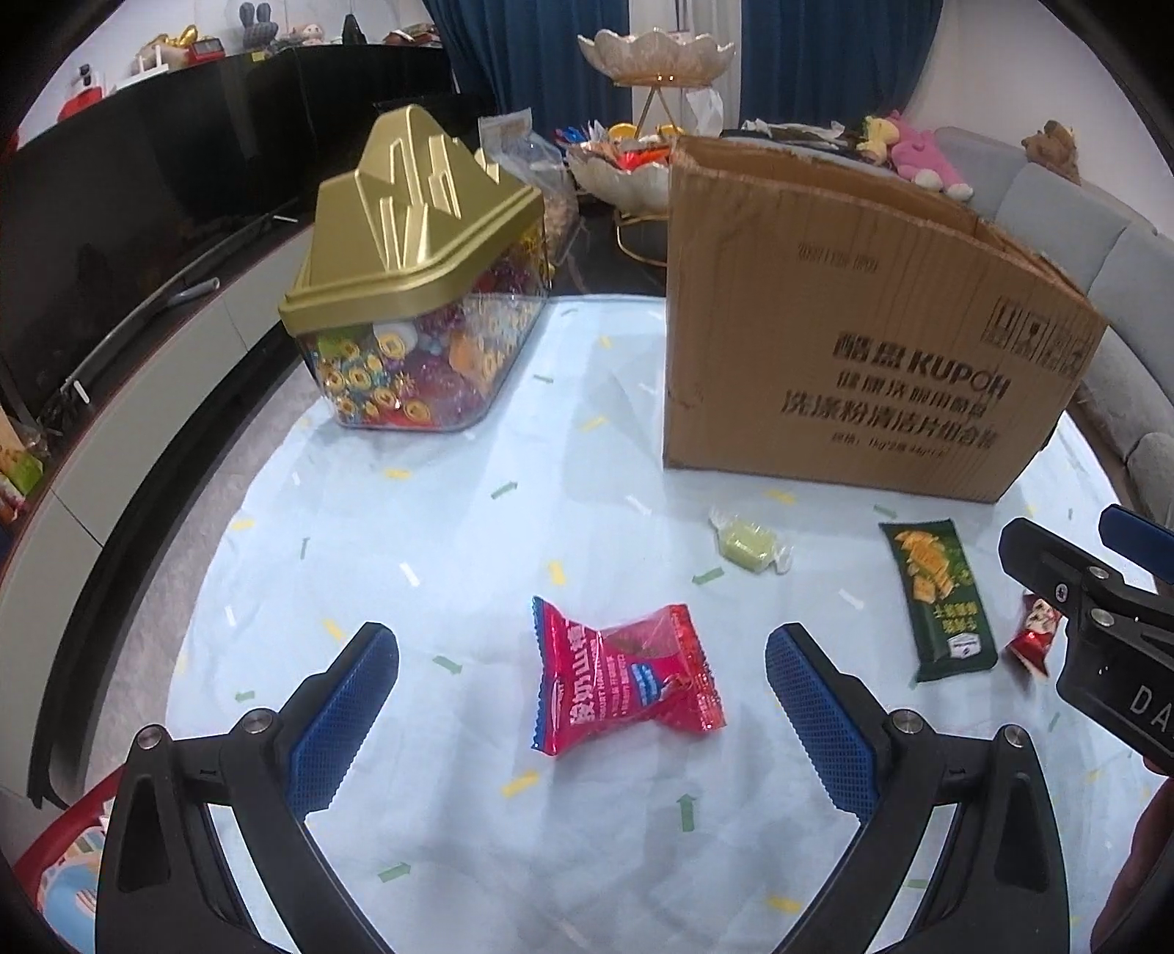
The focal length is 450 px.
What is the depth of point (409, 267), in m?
0.19
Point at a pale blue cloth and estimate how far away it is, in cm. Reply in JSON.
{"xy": [308, 573], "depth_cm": 20.0}
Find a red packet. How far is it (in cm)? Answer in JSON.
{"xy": [624, 678], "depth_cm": 13.3}
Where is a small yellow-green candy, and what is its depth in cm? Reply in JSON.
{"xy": [748, 547], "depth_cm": 18.9}
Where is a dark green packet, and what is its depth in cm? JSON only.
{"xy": [938, 599], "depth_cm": 15.8}
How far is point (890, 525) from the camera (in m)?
0.20
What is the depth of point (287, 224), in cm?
108.4
